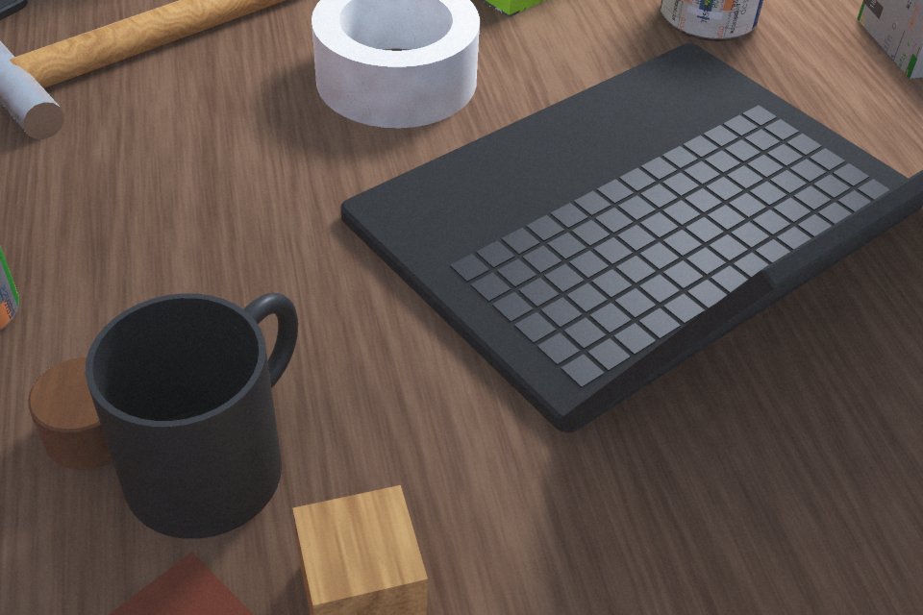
1. The laptop at 628,227 is how far from the camera?
0.655 m.
2. Does the mug at 186,380 appear closer to the camera than the cube at 361,555 in this picture? Write 1 for yes and 0 for no.
0
3. Need depth of point 129,377 from the camera.
0.514 m.
